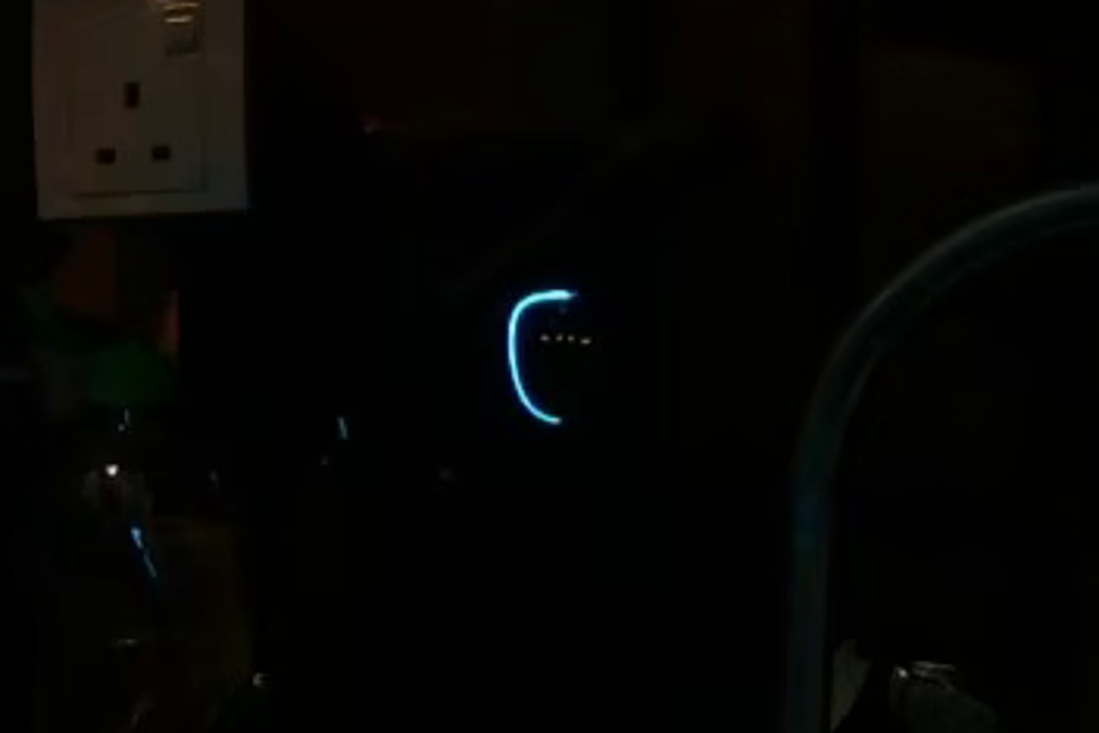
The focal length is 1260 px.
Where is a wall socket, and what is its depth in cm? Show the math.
Pixel: (138, 70)
Endpoints: (36, 102), (242, 98)
Size in pixels = sqrt((242 - 36)**2 + (102 - 98)**2) = 206 px
True size ~ 7.8 cm
Distance = focal length * true size / size in pixels = 1260 * 7.8 / 206 = 47.7 cm
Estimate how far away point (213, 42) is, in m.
0.446
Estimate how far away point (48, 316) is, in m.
0.397
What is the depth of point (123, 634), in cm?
39.7
